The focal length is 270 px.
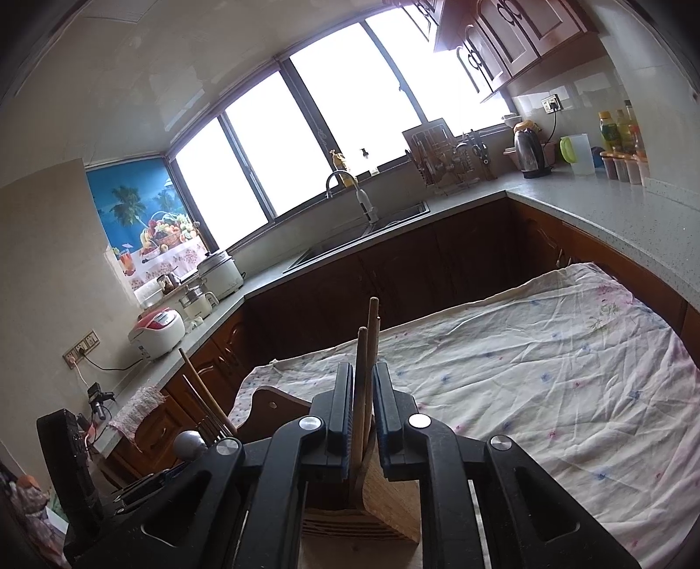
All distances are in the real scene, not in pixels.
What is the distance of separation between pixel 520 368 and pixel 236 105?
241.4 centimetres

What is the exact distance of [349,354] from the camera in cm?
50.8

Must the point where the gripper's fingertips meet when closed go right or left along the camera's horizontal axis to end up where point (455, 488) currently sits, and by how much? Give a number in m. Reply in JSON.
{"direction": "right", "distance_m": 0.023}

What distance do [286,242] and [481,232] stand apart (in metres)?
1.344

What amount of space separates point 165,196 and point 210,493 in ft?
8.241

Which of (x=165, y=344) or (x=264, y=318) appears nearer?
(x=165, y=344)

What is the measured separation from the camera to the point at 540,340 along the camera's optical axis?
0.316 meters

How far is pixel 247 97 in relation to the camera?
61.30 inches

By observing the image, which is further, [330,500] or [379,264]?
[379,264]

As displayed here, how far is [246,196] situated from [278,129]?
0.600m

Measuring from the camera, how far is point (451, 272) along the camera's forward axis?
3.801 feet

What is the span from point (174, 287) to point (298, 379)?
1.545 metres

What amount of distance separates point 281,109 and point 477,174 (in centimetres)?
145.3

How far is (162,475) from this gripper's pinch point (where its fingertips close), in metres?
0.210

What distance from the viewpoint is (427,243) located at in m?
1.119

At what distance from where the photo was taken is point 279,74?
1.432 metres

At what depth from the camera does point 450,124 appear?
4.655 ft

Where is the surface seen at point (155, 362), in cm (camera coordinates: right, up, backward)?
(-104.5, -32.3, -109.1)

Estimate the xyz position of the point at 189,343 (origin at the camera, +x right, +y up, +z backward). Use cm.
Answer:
(-78.7, -20.3, -108.9)

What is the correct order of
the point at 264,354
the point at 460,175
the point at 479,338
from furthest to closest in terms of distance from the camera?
the point at 264,354, the point at 460,175, the point at 479,338

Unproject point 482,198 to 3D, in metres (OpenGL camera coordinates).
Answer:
(0.526, 0.421, -0.974)

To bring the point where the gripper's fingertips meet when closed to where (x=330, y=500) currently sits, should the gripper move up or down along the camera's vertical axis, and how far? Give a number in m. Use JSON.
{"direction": "down", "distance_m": 0.105}

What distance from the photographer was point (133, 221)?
1.422 m

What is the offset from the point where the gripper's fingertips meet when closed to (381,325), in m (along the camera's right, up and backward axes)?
(0.131, -0.093, -1.238)

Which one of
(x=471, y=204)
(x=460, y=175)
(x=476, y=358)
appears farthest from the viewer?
(x=460, y=175)

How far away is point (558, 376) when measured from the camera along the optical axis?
0.830 ft

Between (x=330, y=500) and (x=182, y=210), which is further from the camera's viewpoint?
(x=182, y=210)
